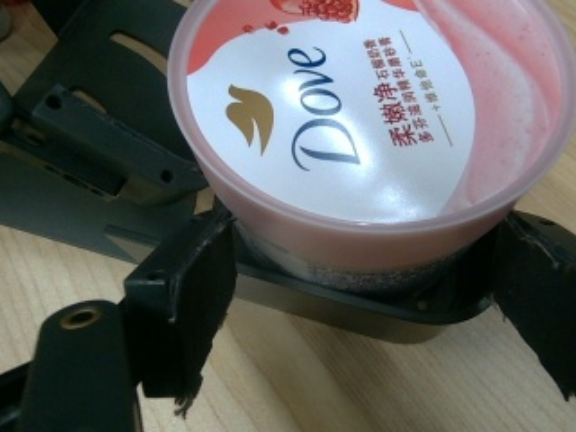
**Question:** Range to the spot at (256, 283)?
**Answer:** Approx. 10.1 cm

**Question:** From where this photo was taken, how far away is the spot at (389, 393)?
**Answer:** Approx. 13.5 cm

**Question:** Less than 3.1 cm between the lens and the spot at (414, 146)? True or false?
**Answer:** False

**Question:** Farther one, the spot at (155, 182) or the spot at (481, 288)?
**Answer:** The spot at (155, 182)

**Question:** Estimate the distance from the camera to the spot at (353, 276).
**Answer:** Approx. 8.2 cm

**Question:** The spot at (357, 110) — depth?
**Answer:** Approx. 7.3 cm

